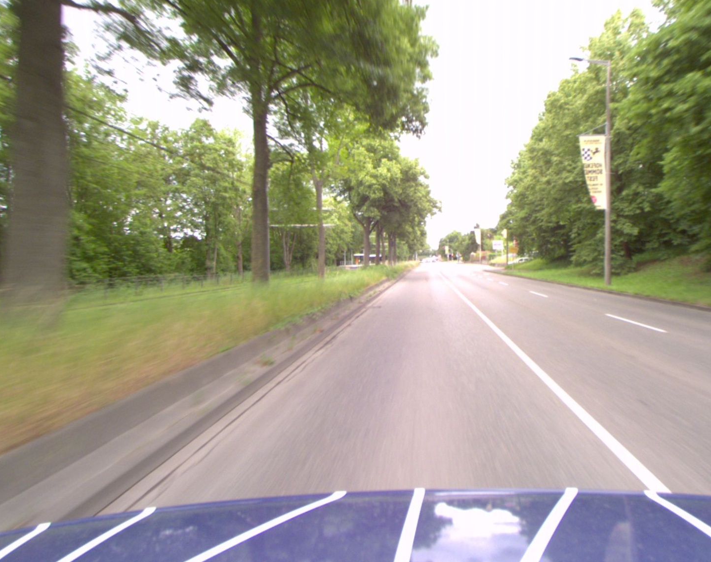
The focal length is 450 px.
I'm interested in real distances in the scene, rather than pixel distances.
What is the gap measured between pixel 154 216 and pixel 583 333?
2890 cm

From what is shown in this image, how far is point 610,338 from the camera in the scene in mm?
8623

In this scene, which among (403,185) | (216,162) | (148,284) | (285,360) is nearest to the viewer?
(285,360)

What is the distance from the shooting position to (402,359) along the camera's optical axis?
302 inches

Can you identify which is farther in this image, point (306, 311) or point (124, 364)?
point (306, 311)

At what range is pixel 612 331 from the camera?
9427 mm

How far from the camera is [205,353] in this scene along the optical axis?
6.68 meters

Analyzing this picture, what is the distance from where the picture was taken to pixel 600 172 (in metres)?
20.5

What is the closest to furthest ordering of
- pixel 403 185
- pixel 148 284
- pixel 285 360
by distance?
pixel 285 360, pixel 148 284, pixel 403 185

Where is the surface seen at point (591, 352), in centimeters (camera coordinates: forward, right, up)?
(754, 423, -128)

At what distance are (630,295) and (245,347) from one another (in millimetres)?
15883

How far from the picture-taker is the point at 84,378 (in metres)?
4.21

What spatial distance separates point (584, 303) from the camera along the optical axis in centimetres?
1562

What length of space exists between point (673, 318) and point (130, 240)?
91.0 feet

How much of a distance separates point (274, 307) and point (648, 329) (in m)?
8.27

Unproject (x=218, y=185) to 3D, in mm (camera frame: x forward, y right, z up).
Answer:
(36585, -10277, 7421)

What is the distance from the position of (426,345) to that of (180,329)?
4.53 metres

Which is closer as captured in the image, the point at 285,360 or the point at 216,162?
the point at 285,360

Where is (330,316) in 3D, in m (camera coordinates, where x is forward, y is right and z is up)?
(12.16, -0.56, -0.91)

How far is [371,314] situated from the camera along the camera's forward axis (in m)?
14.1

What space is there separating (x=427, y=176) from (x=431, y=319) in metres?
25.6

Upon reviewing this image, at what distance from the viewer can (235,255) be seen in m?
50.2

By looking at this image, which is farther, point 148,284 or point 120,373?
point 148,284
